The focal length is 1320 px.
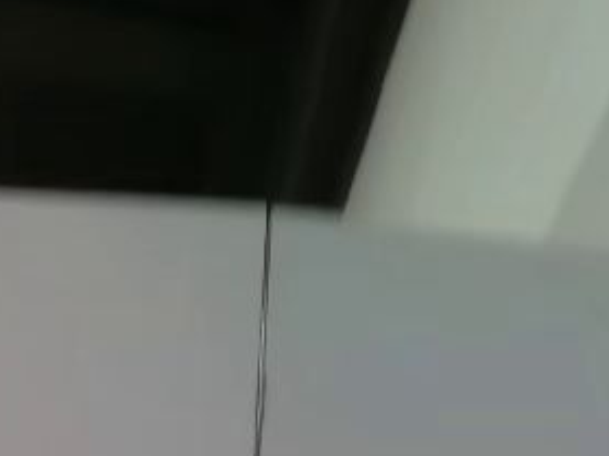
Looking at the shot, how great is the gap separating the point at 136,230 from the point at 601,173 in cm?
47.8

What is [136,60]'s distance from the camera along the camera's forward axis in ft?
11.359

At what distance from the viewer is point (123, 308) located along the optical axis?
1101 mm

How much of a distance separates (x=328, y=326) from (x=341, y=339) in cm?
1.7

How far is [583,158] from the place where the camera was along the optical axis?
4.505ft

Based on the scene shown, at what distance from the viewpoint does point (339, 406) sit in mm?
1054

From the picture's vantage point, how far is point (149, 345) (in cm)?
108.2

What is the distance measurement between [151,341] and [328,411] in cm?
15.4

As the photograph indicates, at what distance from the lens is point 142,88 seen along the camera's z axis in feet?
11.574

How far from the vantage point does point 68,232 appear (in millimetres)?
1147

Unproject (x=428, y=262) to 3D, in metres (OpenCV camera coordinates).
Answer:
(0.108, 0.031, 1.148)

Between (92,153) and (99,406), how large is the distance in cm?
270.8

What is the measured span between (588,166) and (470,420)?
1.343 feet

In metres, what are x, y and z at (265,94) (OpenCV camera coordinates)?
(-0.104, -0.354, 3.532)

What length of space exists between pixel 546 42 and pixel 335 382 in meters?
0.639

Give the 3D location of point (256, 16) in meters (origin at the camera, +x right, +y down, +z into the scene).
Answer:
(-0.120, -0.533, 3.345)

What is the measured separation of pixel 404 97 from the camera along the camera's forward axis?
2281 mm

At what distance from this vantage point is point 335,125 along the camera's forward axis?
2733mm
